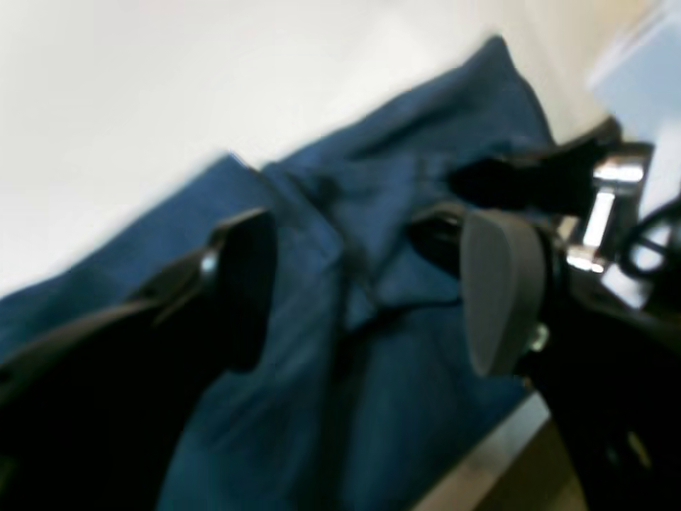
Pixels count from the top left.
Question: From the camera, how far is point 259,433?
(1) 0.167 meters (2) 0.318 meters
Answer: (1) 0.167 meters

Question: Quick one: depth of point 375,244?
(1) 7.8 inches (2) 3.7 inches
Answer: (1) 7.8 inches

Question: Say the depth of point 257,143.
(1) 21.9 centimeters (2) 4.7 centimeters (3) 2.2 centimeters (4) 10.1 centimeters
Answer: (1) 21.9 centimeters

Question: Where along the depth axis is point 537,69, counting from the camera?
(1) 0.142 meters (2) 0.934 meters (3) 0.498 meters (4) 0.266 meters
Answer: (4) 0.266 meters

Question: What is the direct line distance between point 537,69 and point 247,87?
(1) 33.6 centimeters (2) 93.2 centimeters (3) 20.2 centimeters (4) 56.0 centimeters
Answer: (3) 20.2 centimeters

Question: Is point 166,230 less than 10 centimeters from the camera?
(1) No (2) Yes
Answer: (1) No

